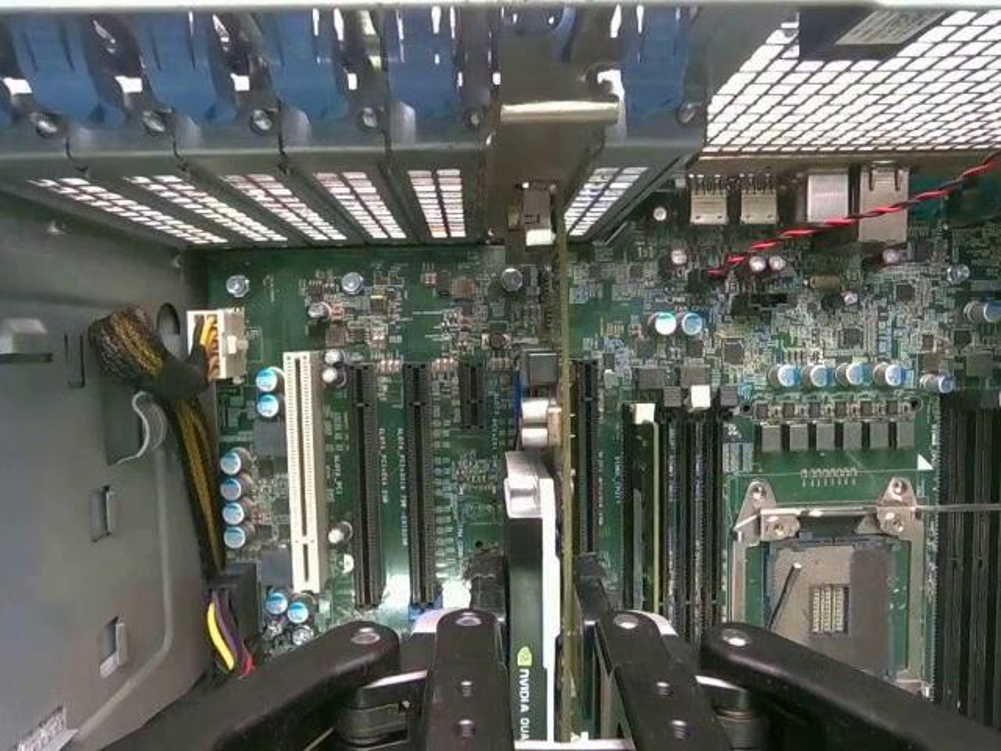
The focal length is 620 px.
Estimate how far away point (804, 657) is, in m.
0.09
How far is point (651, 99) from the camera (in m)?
0.11
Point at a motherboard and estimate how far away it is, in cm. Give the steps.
Pixel: (759, 407)
Edges: (219, 432), (955, 448)
Apparent size = √((955 − 219)² + (448 − 432)²) = 736 px
Real size ≈ 27.8 cm
Depth = focal length × real size / apparent size = 620 × 27.8 / 736 = 23.4 cm
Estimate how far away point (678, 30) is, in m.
0.10
